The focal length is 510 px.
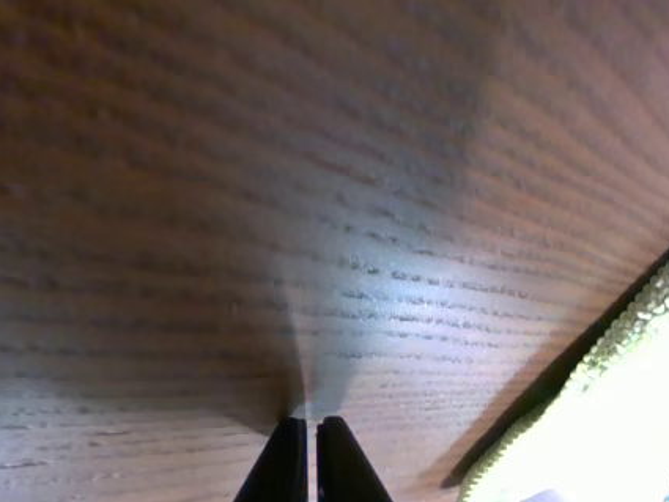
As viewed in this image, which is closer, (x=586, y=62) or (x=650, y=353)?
(x=586, y=62)

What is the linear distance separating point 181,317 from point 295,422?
0.033 metres

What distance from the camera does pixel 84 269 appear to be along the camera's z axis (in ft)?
0.178

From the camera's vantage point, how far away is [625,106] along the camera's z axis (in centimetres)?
8.3

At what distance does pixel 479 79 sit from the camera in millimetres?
64

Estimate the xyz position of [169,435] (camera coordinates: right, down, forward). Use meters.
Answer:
(-0.027, 0.030, 0.081)

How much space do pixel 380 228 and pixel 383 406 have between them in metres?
0.053

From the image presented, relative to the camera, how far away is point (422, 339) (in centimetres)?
10.0

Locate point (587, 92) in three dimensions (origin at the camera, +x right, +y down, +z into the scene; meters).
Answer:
(0.037, -0.023, 0.076)

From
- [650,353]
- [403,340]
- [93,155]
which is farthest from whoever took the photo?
[650,353]

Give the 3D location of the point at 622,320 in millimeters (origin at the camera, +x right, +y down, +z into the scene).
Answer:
(78, 19, 143)

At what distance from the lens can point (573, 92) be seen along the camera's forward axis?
0.245ft

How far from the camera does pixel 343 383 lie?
0.317 feet

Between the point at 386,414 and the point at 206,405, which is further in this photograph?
the point at 386,414

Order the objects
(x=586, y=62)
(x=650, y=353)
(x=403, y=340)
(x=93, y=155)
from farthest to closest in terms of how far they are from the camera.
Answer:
(x=650, y=353), (x=403, y=340), (x=586, y=62), (x=93, y=155)

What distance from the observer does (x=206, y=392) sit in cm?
7.8

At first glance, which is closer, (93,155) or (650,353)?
(93,155)

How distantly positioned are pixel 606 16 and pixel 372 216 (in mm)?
40

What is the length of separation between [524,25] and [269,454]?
0.068 metres

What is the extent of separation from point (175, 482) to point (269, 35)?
0.079 metres

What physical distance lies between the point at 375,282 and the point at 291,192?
2.6 cm

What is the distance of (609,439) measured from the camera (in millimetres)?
191

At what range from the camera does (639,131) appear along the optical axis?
89mm
